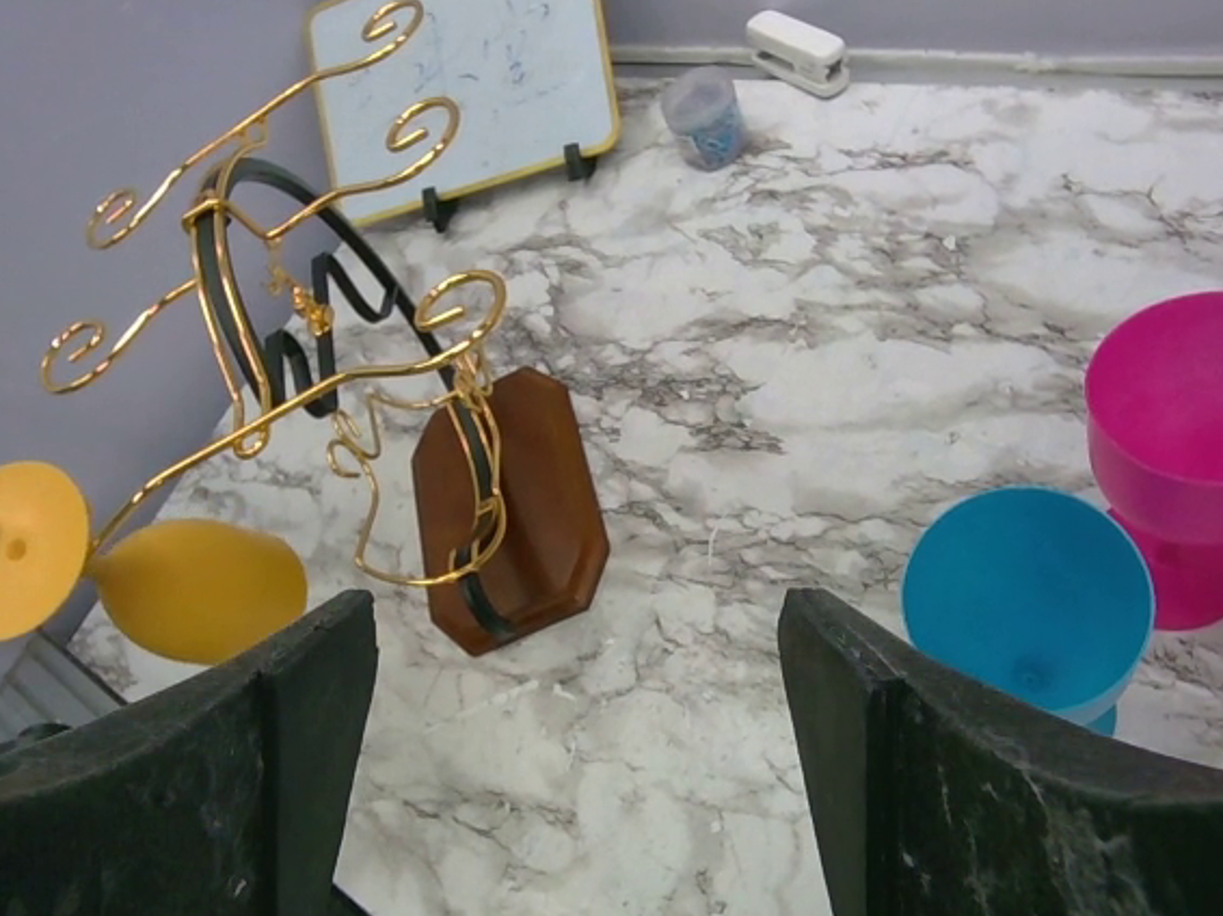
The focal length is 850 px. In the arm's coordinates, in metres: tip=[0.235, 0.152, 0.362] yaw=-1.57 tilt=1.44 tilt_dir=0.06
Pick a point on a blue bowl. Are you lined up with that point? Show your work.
Blue bowl: pixel (1029, 597)
Where the gripper would land if it went straight down: (878, 860)
Gap right in the picture: about 0.089 m
Gap up in the picture: about 0.074 m
Picture right, in the arm's axes = (cos(yaw), sin(yaw)) = (cos(-1.57), sin(-1.57)) = (0.001, -1.000)
Picture up, in the arm's axes = (-sin(yaw), cos(yaw)) = (1.000, 0.001)
Move = gap right * picture right + gap up * picture up = 0.089 * (0.001, -1.000) + 0.074 * (1.000, 0.001) = (0.074, -0.089) m
New position = tip + move = (0.235, 0.152) + (0.074, -0.089) = (0.309, 0.063) m
Distance to move = sqrt(0.074^2 + (-0.089)^2) = 0.116 m
Lined up (within 0.02 m)? 0.116 >= 0.02, so no
